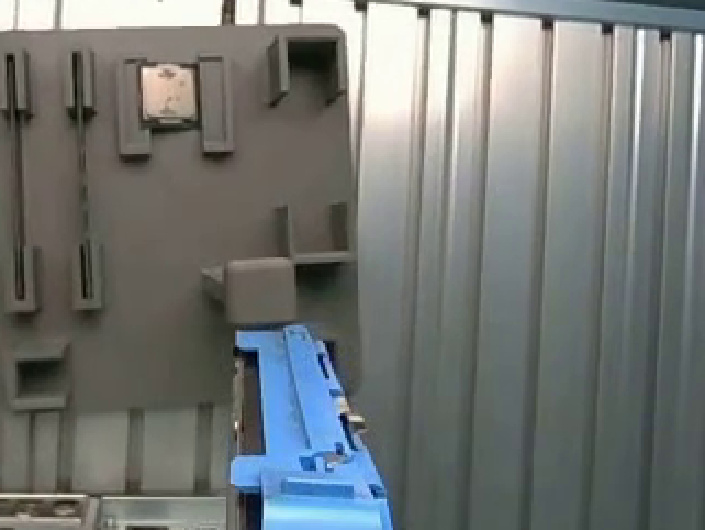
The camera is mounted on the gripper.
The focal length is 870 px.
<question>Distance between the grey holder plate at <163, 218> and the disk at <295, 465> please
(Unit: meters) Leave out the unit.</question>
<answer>0.369</answer>
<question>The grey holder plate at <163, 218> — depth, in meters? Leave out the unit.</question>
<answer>0.489</answer>
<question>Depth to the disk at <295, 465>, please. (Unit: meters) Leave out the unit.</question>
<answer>0.138</answer>
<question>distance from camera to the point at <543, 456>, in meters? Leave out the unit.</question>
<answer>0.551</answer>
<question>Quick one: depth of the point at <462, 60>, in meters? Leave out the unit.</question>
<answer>0.536</answer>
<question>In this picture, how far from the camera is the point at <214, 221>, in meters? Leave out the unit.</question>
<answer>0.496</answer>
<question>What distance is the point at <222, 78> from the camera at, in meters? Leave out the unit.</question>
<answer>0.486</answer>
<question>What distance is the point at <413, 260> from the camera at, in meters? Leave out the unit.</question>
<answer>0.532</answer>
